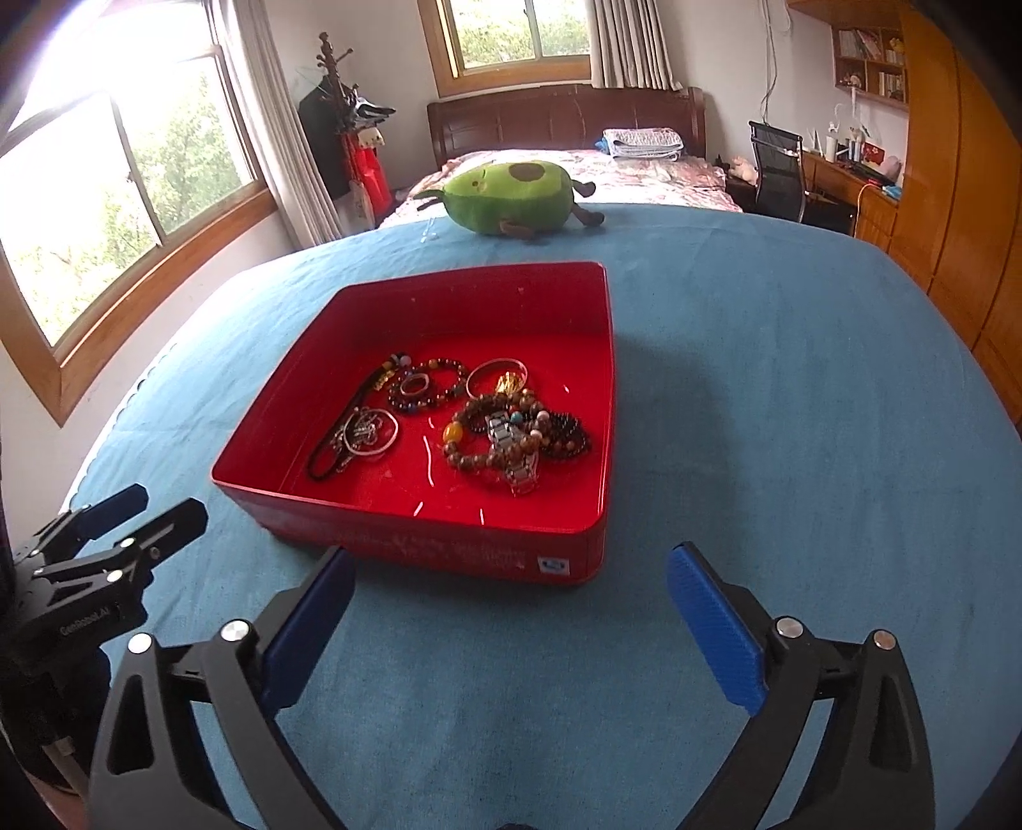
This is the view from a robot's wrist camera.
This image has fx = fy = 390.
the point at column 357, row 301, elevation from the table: 5 cm
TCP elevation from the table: 9 cm
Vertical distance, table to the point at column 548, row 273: 6 cm
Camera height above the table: 21 cm
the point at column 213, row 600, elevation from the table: 0 cm
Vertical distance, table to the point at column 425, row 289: 5 cm
